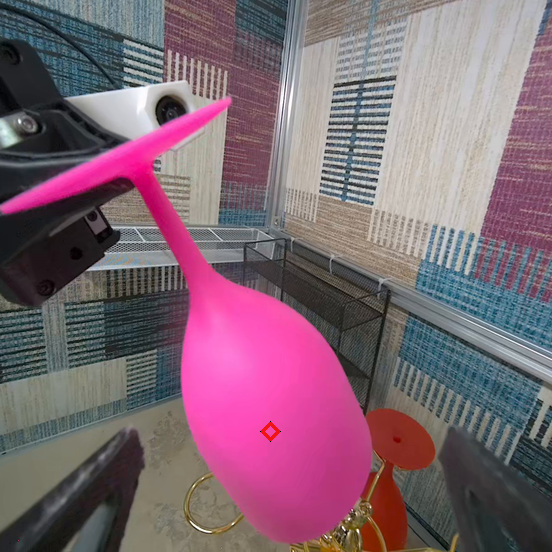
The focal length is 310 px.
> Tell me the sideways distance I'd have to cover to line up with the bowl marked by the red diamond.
left 0.7 cm
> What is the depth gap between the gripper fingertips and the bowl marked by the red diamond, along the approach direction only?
1.8 cm
